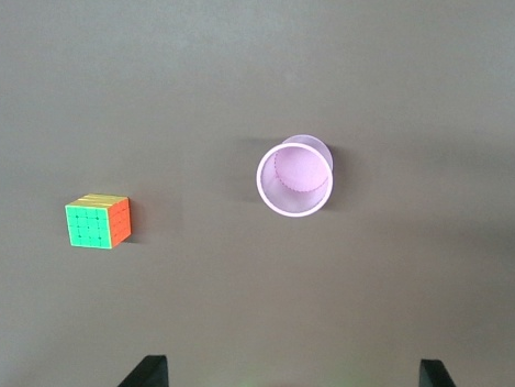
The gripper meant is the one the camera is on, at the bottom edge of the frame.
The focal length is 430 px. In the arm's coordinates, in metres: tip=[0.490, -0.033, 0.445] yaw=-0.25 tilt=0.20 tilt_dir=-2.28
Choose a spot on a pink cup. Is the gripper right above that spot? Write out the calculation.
Pink cup: at (294, 177)
Going straight down, the gripper lands at: (341, 183)
Offset right in the image ~ -0.064 m
Offset up in the image ~ 0.011 m
Image right, in the arm's axes = (cos(yaw), sin(yaw)) = (cos(-0.25), sin(-0.25)) = (0.969, -0.247)
Image up, in the arm's axes = (-sin(yaw), cos(yaw)) = (0.247, 0.969)
Move = offset right * image right + offset up * image up = -0.064 * (0.969, -0.247) + 0.011 * (0.247, 0.969) = (-0.059, 0.026) m
New position = tip + move = (0.490, -0.033) + (-0.059, 0.026) = (0.431, -0.007) m
Distance to move = sqrt((-0.059)**2 + 0.026**2) = 0.064 m
Lined up (within 0.02 m)? 0.064 >= 0.02, so no
